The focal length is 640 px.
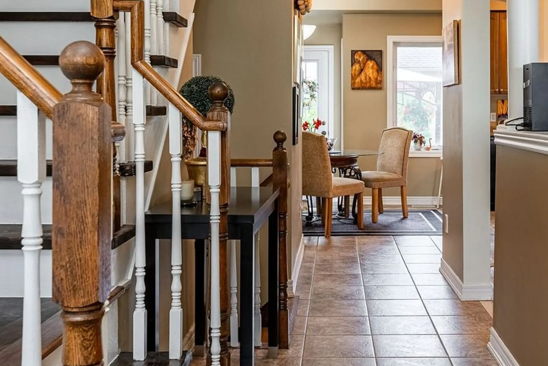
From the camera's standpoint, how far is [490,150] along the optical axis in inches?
204

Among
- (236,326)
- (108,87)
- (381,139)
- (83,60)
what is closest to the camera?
(83,60)

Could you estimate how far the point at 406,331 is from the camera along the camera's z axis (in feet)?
11.4

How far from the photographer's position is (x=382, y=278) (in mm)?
4604

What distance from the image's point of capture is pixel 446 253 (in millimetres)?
4584

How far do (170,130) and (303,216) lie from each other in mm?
5211

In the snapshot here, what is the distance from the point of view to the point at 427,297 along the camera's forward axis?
4.08 metres

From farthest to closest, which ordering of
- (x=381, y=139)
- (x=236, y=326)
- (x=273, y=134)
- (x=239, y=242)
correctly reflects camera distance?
(x=381, y=139)
(x=273, y=134)
(x=236, y=326)
(x=239, y=242)

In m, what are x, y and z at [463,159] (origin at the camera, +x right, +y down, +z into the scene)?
(1.18, -0.14, 3.91)

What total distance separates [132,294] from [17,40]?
1285 millimetres

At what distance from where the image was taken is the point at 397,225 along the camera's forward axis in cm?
675

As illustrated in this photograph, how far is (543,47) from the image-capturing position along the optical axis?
5.15 m

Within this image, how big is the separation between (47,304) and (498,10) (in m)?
5.54

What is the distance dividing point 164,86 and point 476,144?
92.5 inches

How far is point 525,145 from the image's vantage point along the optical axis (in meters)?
2.50

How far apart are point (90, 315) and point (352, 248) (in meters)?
4.75

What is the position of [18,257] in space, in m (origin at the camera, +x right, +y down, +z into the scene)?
(-0.75, 0.21, 2.05)

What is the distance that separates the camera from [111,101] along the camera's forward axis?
2101mm

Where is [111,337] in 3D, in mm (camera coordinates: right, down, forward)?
(-505, 480, 2159)

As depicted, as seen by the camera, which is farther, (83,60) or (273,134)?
(273,134)

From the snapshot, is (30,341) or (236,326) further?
(236,326)

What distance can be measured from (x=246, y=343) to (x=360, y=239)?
3679mm

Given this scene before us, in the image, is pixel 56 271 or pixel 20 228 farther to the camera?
pixel 20 228
